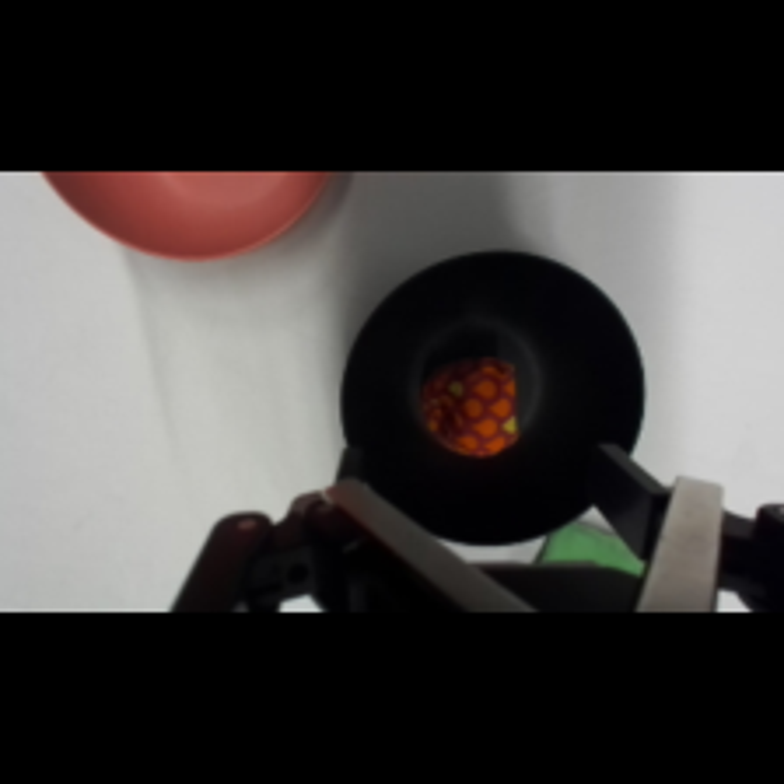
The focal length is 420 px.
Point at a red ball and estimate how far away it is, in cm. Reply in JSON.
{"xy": [470, 404], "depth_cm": 28.1}
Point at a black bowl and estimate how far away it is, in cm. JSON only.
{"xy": [390, 351], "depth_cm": 27.7}
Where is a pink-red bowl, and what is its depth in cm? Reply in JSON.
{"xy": [194, 208], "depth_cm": 27.9}
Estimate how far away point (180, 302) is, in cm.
29.2
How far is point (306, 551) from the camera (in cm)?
10.2
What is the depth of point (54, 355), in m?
0.30
